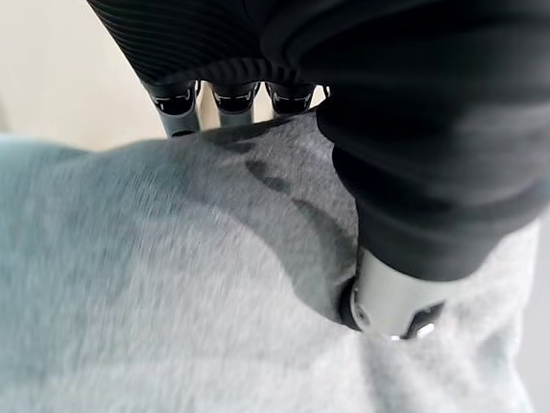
### What depth does the camera see point x=284, y=52 at?
2.5 inches.

### How do point x=303, y=146 and point x=367, y=279 compare, which is closer to the camera?
Point x=367, y=279.

### is point x=17, y=167 more distant from the lens than point x=128, y=376
(Y/N)
Y.

### Tell me the distance from the viewpoint to point x=291, y=205.
4.1 inches.

### Please report the distance between the lens and point x=240, y=393.
3.5 inches.

### What's the spatial distance between point x=17, y=167 and point x=240, y=393?
4.5 inches.

